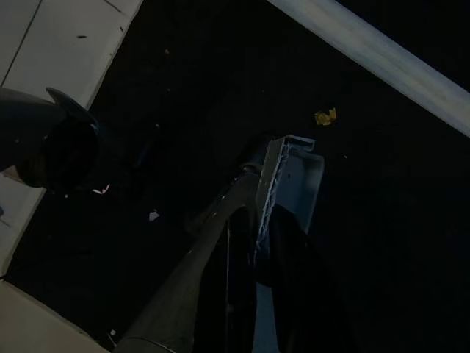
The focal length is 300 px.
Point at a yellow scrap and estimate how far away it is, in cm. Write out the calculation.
Position in the image: (325, 115)
Opposite edges: (315, 121), (336, 115)
Size in the image = √((336 − 315)² + (121 − 115)²) = 22 px
Physical size ≈ 4.4 cm
Distance = focal length × physical size / size in the image = 300 × 4.4 / 22 = 60.0 cm
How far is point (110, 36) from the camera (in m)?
0.62
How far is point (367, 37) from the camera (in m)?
0.58
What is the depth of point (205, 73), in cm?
62.6
